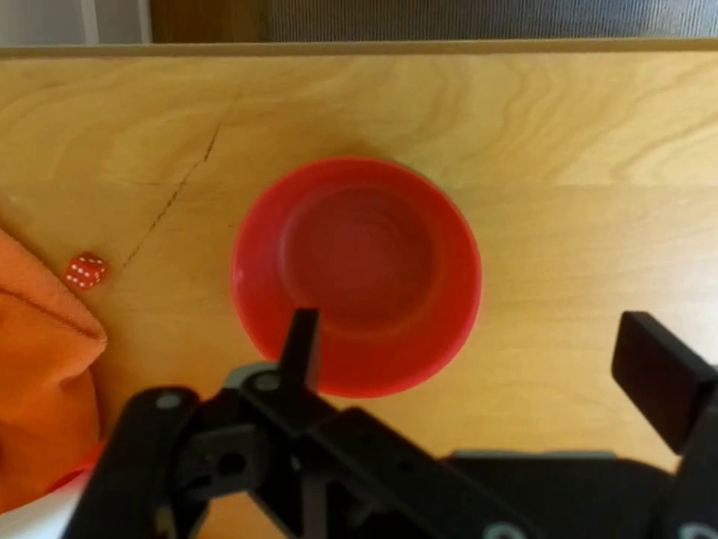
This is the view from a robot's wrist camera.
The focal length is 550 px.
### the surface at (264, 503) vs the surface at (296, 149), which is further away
the surface at (296, 149)

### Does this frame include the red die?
yes

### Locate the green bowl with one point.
green bowl not visible

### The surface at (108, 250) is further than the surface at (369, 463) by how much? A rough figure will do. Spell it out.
two hundred thirty-nine millimetres

